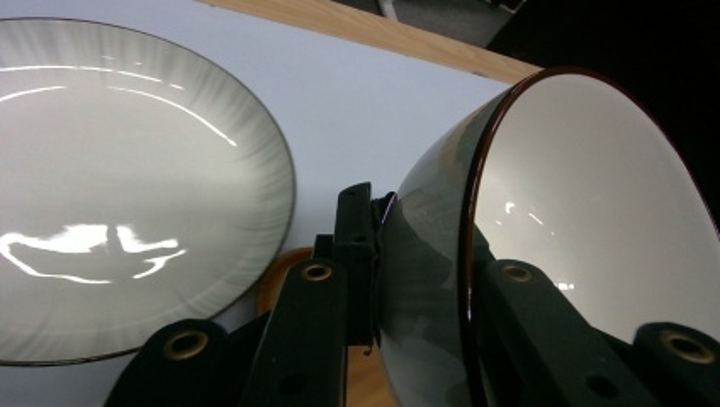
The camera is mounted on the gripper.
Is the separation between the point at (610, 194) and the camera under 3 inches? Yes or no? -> No
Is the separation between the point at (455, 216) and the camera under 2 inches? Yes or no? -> No
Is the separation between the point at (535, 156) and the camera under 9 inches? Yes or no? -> Yes
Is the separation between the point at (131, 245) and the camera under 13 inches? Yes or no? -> Yes
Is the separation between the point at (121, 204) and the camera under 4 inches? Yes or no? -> No
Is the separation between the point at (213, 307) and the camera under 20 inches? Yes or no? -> Yes
